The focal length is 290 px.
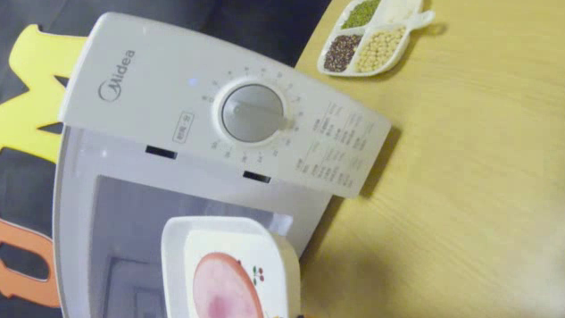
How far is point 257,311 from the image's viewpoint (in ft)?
0.501

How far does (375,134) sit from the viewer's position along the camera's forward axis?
222 millimetres

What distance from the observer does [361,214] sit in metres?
0.243

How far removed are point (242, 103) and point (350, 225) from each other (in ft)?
0.520

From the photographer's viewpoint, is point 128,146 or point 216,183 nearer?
point 128,146

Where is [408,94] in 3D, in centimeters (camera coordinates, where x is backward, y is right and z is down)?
(-24.0, 11.4, -7.1)

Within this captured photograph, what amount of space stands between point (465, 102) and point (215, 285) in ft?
0.832

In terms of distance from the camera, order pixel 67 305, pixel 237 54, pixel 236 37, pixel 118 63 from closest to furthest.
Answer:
pixel 118 63 → pixel 237 54 → pixel 67 305 → pixel 236 37

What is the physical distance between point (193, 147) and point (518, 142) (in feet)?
0.686

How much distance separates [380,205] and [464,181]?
0.079 metres

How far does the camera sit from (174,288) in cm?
24.6

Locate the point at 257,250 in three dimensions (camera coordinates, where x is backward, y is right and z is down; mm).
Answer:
(-167, -16, 64)

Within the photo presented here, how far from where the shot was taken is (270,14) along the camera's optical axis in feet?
1.743

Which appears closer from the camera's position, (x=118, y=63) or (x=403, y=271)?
(x=118, y=63)

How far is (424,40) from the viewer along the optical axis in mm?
238

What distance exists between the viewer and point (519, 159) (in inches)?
5.33

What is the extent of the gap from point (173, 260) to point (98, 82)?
206 millimetres

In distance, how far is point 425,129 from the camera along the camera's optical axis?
0.213 m

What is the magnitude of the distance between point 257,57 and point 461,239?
0.187 metres

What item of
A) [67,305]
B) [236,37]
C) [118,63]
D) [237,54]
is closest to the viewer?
[118,63]

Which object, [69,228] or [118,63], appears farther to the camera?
[69,228]

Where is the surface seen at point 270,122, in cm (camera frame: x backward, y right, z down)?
(-18.4, -0.8, -2.7)

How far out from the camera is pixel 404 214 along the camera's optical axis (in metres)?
0.204
